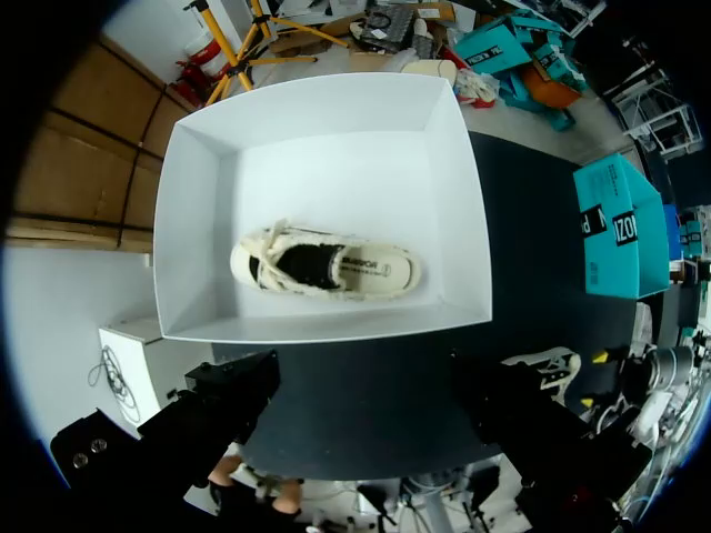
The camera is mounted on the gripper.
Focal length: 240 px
(1) how far away is the surface at [314, 322] from the camera in this shot
Solution: 281 mm from the camera.
(2) how far away is the surface at [378, 466] from the camera in this shot
Solution: 346 mm from the camera.
(3) how far away is the surface at [311, 136] from the camera in this shot
Solution: 337 mm from the camera.
(4) how far away is the surface at [316, 381] from the camera in this shot
Solution: 343 mm from the camera.
(5) how far away is the surface at [444, 415] from the camera in this shot
Solution: 347 mm from the camera.
(6) how far away is the surface at [557, 279] from the camera in this shot
Solution: 349 mm from the camera.
(7) What's the distance between the surface at [188, 242] and the surface at [557, 279]?
Solution: Approximately 646 mm.
